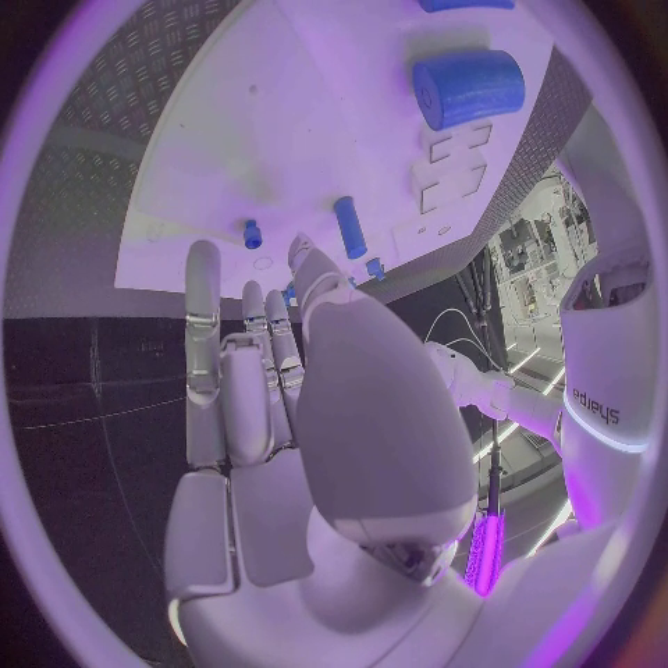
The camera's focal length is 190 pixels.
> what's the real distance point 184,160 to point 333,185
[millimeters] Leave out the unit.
107
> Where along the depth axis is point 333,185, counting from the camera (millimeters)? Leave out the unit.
132
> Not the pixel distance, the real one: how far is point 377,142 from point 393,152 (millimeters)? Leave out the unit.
18
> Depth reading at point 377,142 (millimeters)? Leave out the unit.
102
